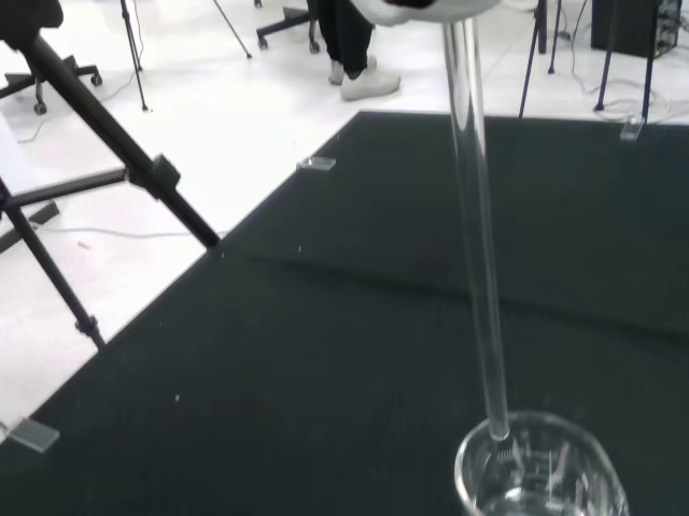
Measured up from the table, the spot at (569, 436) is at 92 mm.
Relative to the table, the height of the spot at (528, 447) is 75 mm.
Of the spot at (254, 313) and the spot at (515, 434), the spot at (515, 434) is higher.
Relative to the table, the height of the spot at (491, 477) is 63 mm.
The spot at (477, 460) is 83 mm above the table.
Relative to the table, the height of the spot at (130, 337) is 0 mm.
